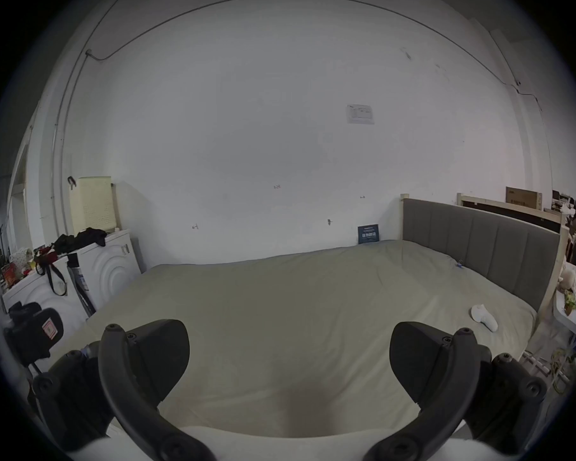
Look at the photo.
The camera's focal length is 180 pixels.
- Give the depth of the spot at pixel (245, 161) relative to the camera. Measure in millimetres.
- Approximately 1154mm.
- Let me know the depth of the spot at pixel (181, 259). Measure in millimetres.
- The depth is 1277mm.
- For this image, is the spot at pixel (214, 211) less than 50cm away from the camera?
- No
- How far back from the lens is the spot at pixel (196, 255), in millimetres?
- Depth: 1274mm.
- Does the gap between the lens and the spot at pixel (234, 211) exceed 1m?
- Yes
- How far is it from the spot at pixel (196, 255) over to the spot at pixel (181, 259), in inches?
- About 6.1in apart.
